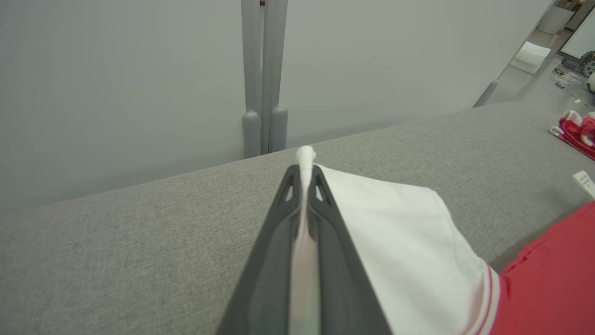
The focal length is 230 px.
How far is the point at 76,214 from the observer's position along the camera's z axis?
6.87 inches

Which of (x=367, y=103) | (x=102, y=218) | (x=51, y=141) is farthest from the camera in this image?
(x=367, y=103)

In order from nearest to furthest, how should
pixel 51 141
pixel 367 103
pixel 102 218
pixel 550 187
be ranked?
pixel 102 218, pixel 550 187, pixel 51 141, pixel 367 103

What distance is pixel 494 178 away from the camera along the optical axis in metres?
0.255

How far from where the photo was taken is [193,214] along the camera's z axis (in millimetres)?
182

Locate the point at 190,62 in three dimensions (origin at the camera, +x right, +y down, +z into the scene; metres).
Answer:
(-0.167, -0.153, 0.349)

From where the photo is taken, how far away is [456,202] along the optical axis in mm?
220

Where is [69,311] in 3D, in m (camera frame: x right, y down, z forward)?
(-0.134, 0.090, 0.123)

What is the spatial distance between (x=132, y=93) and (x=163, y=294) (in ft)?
1.090

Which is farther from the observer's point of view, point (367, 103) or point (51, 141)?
point (367, 103)

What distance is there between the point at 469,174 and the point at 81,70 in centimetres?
51.7

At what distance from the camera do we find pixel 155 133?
16.70 inches

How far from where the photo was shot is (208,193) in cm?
20.2

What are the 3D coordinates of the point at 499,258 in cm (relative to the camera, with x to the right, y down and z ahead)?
(16.7, 8.2, 17.9)

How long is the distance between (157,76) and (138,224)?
26.7cm

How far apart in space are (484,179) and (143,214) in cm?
34.5

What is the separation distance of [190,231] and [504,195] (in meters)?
0.311

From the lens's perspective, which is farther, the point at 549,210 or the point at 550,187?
the point at 550,187

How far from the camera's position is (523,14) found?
1.890 feet

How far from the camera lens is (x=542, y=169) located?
28.3cm

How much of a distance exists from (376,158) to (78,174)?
550 millimetres

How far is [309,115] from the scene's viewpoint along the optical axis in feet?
1.792

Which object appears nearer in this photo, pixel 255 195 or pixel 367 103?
pixel 255 195
